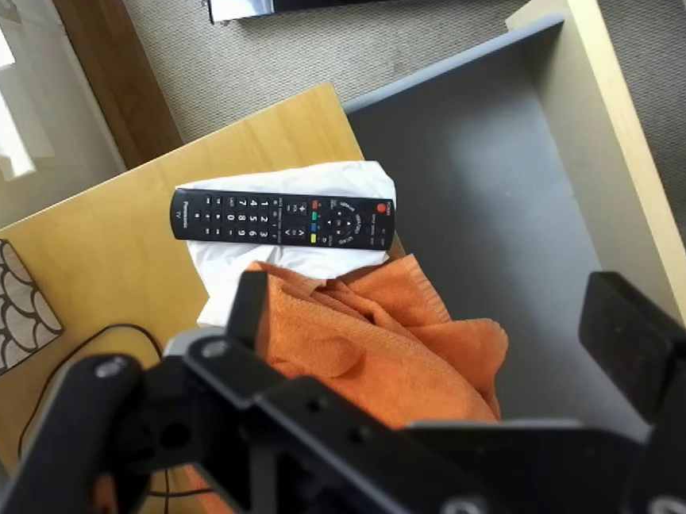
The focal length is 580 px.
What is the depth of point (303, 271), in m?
0.57
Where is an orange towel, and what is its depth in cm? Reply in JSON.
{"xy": [363, 334], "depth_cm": 46.2}
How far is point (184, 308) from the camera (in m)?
0.59
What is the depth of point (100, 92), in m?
1.35
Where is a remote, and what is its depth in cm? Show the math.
Pixel: (321, 221)
Edge pixels: (170, 213), (393, 225)
Span in pixels = sqrt((393 - 170)^2 + (225 - 213)^2) = 223 px
Actual span: about 21.3 cm
Distance from the camera = focal length * actual span / span in pixels = 580 * 21.3 / 223 = 55.4 cm
